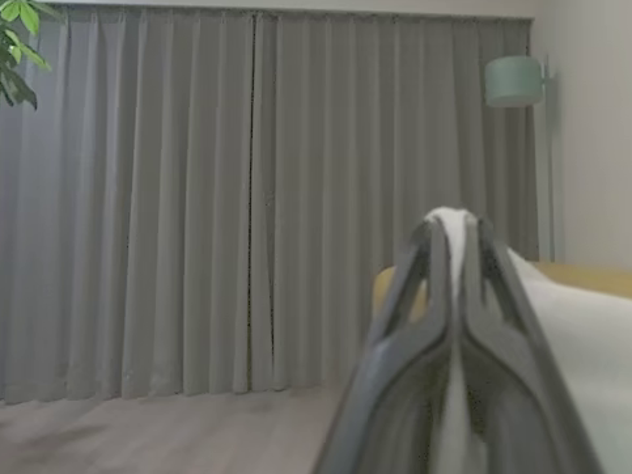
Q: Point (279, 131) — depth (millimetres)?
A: 3536 millimetres.
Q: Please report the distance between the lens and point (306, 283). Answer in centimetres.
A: Its depth is about 351.2 centimetres.
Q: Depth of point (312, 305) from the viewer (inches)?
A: The depth is 138.1 inches.
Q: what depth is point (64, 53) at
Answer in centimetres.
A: I'd estimate 361.7 centimetres.
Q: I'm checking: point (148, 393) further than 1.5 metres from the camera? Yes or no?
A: yes
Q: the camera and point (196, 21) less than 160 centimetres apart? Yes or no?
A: no
